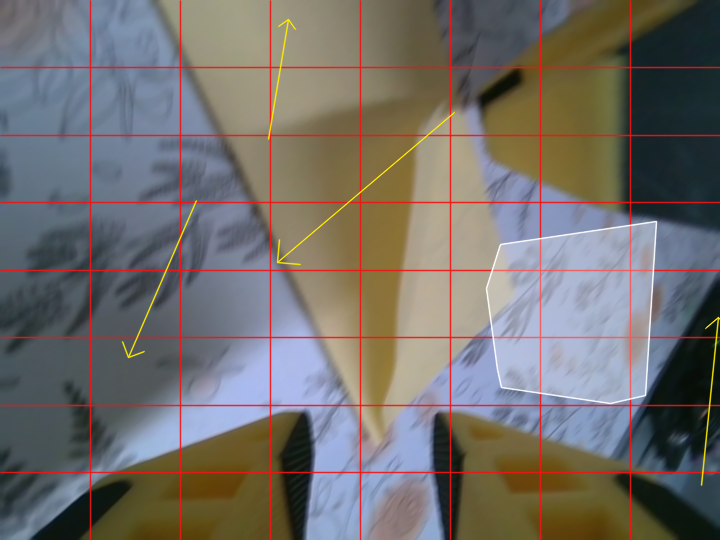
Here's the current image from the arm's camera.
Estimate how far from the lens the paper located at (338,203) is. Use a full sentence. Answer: Along the camera's viewing axis, the paper located at (338,203) is 13.9 centimeters out.
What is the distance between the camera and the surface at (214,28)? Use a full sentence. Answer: The z-distance from the camera to the surface at (214,28) is 11.2 centimeters.
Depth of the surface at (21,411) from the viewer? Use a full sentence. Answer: From the look of it, the surface at (21,411) is 9.1 centimeters from the camera.
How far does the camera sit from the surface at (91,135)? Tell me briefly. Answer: The depth of the surface at (91,135) is 9.7 centimeters.
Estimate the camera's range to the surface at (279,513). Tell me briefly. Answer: The surface at (279,513) sits 6.8 centimeters from the camera.
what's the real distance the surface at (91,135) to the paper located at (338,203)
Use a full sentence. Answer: The estimated distance from the paper located at (338,203) to the surface at (91,135) is 6.8 centimeters.
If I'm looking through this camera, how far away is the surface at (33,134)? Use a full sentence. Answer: Along the camera's viewing axis, the surface at (33,134) is 9.0 centimeters out.
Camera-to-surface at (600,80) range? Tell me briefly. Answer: The depth of the surface at (600,80) is 8.9 centimeters.
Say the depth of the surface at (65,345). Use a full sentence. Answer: The estimated depth of the surface at (65,345) from the camera is 9.6 centimeters.
